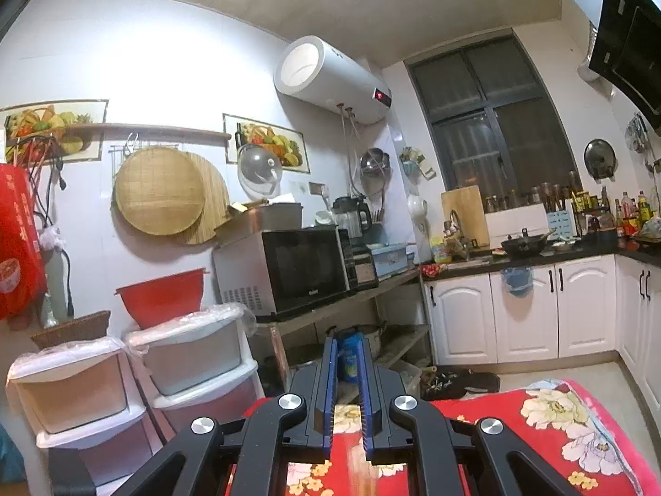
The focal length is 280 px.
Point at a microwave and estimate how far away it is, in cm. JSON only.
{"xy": [286, 273], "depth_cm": 88.6}
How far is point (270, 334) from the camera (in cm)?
77.7
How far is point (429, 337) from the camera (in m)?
1.739
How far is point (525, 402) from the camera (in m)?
0.431
